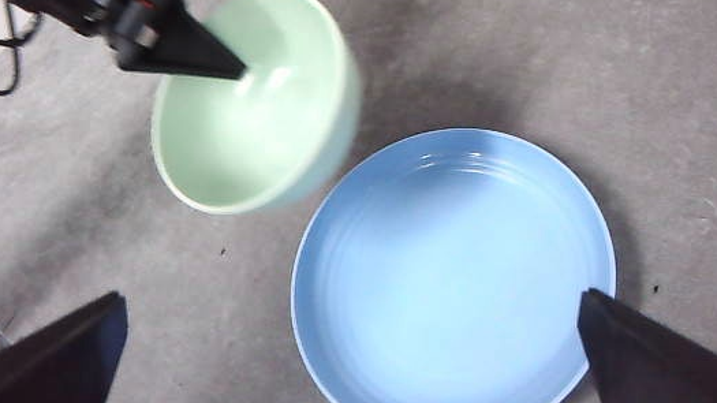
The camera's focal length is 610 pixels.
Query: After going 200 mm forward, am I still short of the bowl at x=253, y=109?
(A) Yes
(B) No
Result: A
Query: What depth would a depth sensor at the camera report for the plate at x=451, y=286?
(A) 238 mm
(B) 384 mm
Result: B
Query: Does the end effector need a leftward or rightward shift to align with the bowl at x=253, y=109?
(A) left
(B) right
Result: A
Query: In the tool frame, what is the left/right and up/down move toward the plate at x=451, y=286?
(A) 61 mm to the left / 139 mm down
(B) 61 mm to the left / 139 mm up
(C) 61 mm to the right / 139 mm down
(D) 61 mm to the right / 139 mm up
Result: C
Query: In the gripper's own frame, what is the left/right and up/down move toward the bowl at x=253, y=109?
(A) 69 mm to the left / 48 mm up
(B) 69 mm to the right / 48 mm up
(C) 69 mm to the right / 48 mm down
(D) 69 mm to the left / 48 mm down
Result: D
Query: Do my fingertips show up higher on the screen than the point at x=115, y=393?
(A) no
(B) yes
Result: B
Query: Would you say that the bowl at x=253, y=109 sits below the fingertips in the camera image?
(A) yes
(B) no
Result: B
